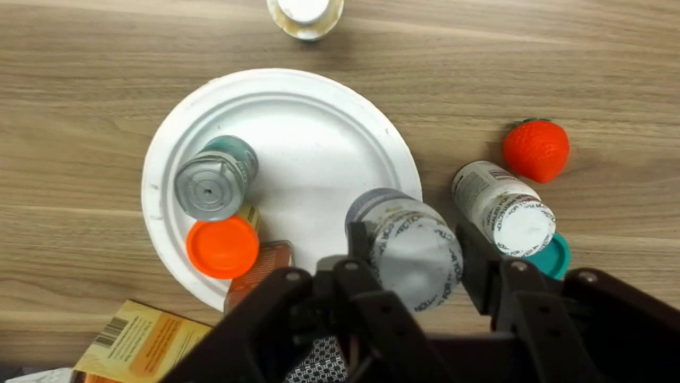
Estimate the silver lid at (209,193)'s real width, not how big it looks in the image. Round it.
Best guess: 4 centimeters.

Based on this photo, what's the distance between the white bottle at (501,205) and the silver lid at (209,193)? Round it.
19 centimeters or so.

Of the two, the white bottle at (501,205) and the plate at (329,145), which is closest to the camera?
The white bottle is nearer.

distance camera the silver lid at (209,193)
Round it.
25 centimeters, roughly.

